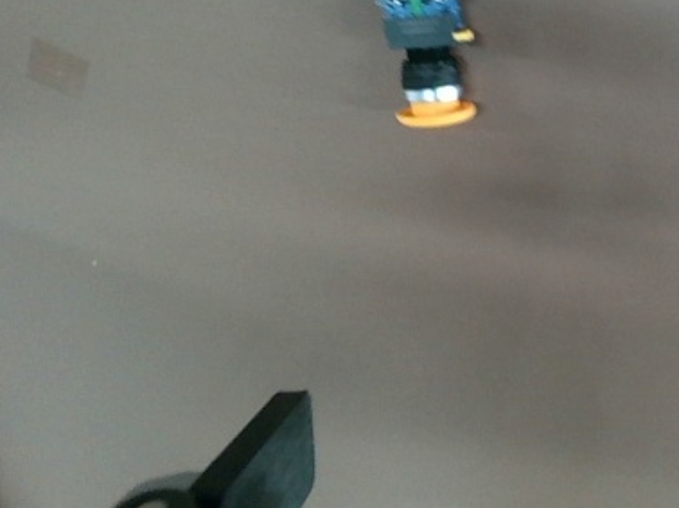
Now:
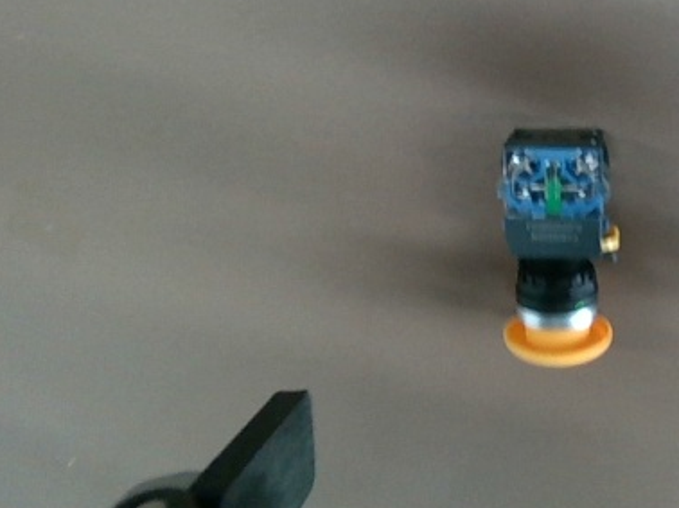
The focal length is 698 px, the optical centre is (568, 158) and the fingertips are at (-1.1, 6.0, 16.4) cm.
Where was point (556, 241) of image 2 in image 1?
[420, 33]
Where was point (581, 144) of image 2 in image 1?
out of view
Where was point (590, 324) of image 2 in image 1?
[456, 97]
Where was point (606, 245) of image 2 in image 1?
[458, 36]
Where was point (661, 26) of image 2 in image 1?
out of view
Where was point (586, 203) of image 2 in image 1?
[439, 5]
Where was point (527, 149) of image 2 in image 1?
out of view
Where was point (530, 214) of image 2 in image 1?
[399, 15]
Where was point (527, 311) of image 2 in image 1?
[408, 91]
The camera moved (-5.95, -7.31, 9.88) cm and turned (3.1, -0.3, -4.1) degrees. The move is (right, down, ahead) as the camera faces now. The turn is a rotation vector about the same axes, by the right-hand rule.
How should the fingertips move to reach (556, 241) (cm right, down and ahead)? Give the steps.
Match in image 1: (420, 33)
Lens distortion: small
Without the rotation = (420, 33) rotated by (-3.1, 0.3, 4.1) degrees = (433, 62)
Disparity in y = 62 - 241 = -179 px
Pixels from centre = 62 - 158 = -96 px
Depth = (focal length * move down - pixels from centre * move ahead) / disparity = (698 * (-7.31) - (-96) * 9.88) / (-179) = (-5102.38 - (-948.48)) / (-179) = -4153.9 / (-179) = 23.2 cm
Right of the camera = (x - centre x) * depth / focal length = (556 - 568) * 23.2 / 698 = -0.4 cm
Down from the camera = (y - centre y) * depth / focal length = (241 - 158) * 23.2 / 698 = 2.8 cm
Offset = (right, down, depth) - fingertips = (-0.4, 2.8, 23.2) - (-1.1, 6.0, 16.4) = (0.7, -3.2, 6.8) cm
Between the fingers? no
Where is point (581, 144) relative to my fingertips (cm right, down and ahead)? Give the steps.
Match in image 1: out of view, so can't triangulate
Estimated depth ~ 22.7 cm
Right of the camera = (x - centre x) * depth / focal length = (581 - 568) * 22.7 / 698 = 0.4 cm
Down from the camera = (y - centre y) * depth / focal length = (144 - 158) * 22.7 / 698 = -0.5 cm
Offset = (right, down, depth) - fingertips = (0.4, -0.5, 22.7) - (-1.1, 6.0, 16.4) = (1.5, -6.5, 6.3) cm
Between the fingers? no
